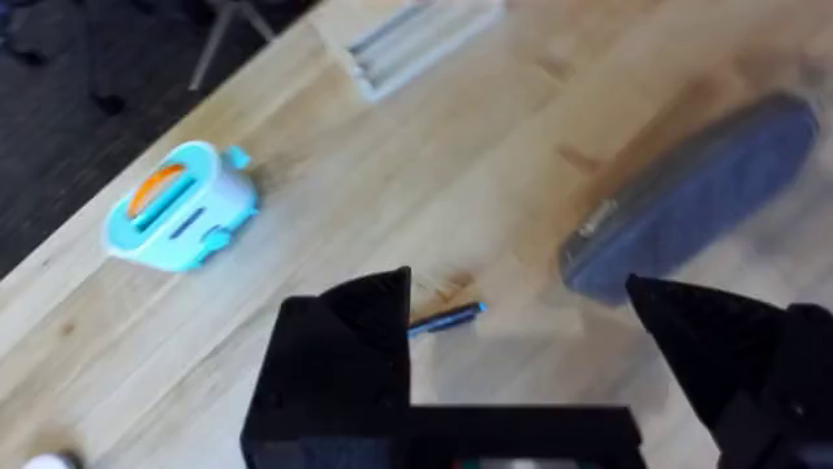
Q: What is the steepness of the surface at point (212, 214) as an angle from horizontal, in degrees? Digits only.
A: 78
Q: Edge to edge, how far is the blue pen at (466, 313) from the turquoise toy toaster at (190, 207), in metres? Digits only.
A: 0.215
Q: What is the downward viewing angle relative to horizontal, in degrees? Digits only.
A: 70
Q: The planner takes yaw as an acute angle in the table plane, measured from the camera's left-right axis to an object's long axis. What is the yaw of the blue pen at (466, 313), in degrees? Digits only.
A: 17
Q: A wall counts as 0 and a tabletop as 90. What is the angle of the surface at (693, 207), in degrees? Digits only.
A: 26
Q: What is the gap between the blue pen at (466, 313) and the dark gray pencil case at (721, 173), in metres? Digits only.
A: 0.074
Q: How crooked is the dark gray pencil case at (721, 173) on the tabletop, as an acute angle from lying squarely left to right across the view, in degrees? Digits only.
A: 35
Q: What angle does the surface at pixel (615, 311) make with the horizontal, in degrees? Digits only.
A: 0
